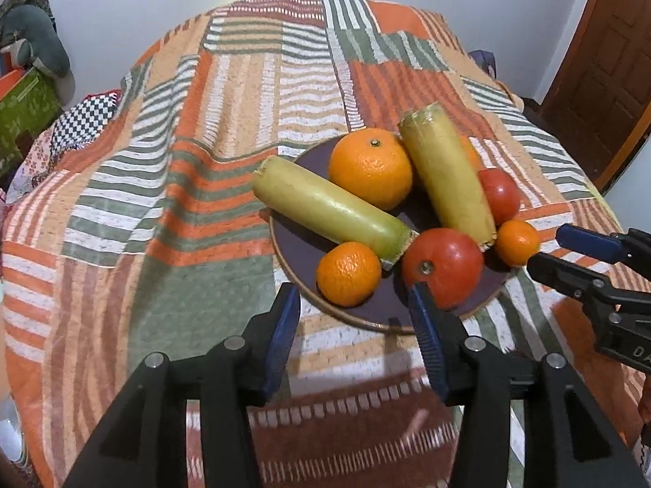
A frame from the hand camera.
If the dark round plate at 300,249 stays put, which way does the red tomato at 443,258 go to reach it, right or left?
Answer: left
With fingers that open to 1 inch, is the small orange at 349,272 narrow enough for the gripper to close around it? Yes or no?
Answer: No.
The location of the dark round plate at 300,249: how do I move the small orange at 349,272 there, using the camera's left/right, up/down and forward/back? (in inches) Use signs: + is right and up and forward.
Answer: (-1.3, 0.3, 1.4)
